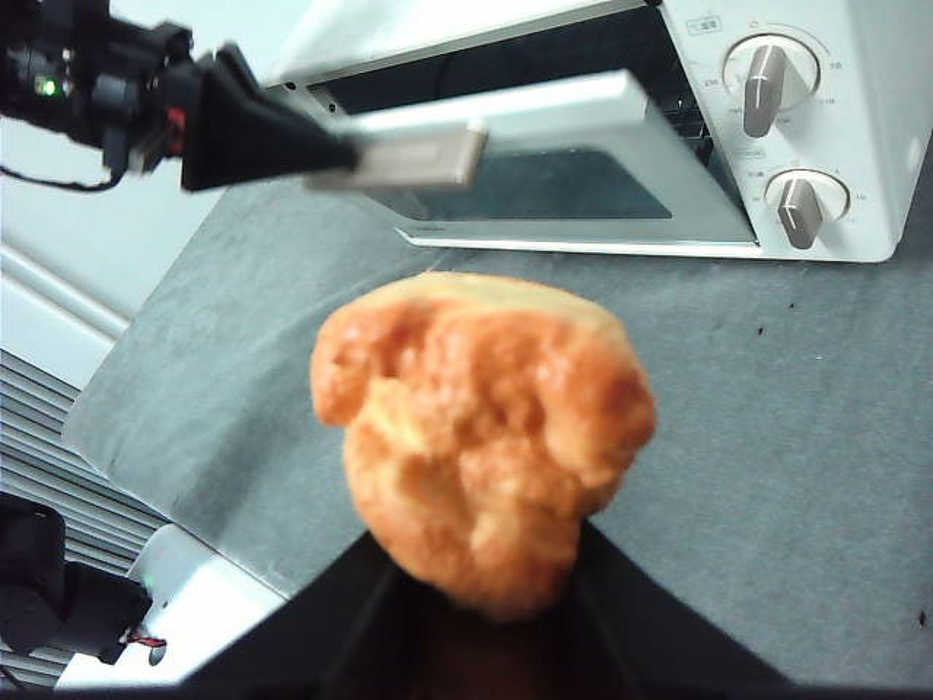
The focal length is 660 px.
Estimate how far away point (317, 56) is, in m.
0.404
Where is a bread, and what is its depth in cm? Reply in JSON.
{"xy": [480, 439], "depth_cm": 8.2}
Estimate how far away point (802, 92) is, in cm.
26.2
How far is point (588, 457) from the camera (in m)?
0.081
